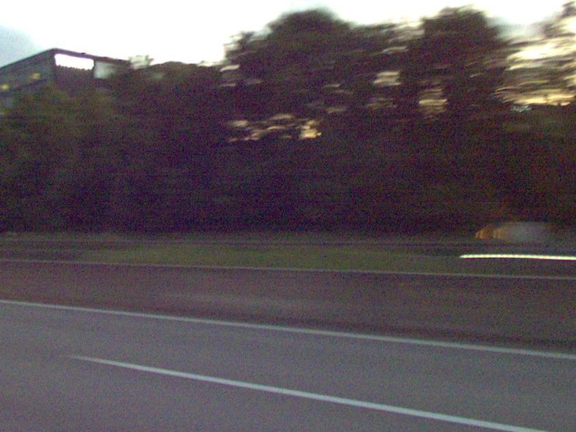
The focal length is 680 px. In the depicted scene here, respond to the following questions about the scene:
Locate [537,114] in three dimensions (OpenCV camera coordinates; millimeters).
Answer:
(12067, -4879, 36677)

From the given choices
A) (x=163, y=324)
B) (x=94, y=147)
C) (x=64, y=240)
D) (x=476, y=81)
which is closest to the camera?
(x=163, y=324)

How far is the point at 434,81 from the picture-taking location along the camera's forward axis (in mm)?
37972

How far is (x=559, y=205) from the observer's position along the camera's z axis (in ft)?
119

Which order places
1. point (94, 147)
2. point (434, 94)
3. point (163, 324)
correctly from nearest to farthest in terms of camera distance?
point (163, 324), point (434, 94), point (94, 147)

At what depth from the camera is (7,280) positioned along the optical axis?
49.3 ft

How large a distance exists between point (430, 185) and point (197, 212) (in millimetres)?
15958

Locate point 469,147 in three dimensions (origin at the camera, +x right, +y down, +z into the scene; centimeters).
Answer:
(899, -340, 3714)

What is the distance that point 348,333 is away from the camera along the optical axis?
9.92 metres

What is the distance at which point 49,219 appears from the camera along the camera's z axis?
54295 mm

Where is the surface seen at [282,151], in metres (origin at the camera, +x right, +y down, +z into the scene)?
(-0.43, -3.82, 42.04)

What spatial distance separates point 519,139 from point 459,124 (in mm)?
3456

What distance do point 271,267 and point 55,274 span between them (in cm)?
496

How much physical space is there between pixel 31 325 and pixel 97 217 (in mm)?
43335

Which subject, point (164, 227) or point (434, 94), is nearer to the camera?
point (434, 94)

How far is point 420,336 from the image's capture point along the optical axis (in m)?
9.83

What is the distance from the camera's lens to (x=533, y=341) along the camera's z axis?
925 centimetres

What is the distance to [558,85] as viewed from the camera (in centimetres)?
3537

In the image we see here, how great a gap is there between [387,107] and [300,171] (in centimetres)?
607

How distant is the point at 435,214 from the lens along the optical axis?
3707cm

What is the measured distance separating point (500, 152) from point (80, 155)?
3099 centimetres

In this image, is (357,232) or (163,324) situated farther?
(357,232)

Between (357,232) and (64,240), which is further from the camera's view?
(64,240)
